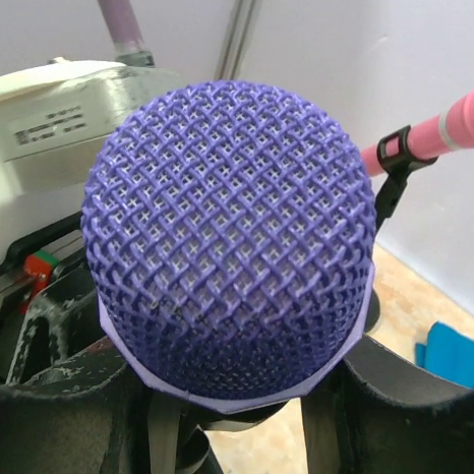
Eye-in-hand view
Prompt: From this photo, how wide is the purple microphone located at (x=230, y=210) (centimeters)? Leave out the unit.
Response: 4.7

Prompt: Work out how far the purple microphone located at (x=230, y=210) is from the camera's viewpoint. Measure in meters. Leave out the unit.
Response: 0.069

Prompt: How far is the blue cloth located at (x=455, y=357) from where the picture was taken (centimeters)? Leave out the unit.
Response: 47.0

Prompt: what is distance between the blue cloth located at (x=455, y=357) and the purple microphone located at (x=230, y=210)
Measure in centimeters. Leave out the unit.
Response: 47.7

